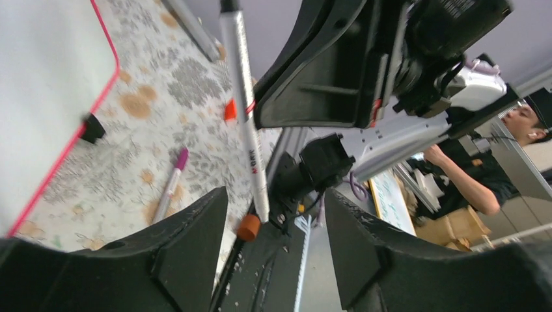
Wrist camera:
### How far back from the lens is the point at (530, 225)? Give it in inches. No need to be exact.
130 in

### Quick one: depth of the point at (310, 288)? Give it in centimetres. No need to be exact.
47 cm

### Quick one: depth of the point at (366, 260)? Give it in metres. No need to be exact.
0.08 m

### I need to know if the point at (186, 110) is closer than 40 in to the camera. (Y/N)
Y

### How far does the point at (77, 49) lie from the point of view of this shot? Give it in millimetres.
304 mm

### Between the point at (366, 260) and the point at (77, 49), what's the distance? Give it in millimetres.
365 mm

